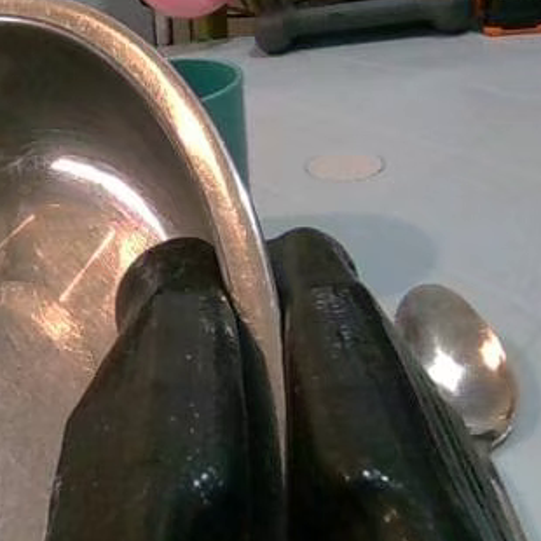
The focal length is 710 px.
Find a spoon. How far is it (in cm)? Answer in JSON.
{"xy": [459, 358], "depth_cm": 24.3}
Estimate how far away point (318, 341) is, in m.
0.070
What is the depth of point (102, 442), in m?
0.061
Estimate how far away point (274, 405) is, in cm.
6.9
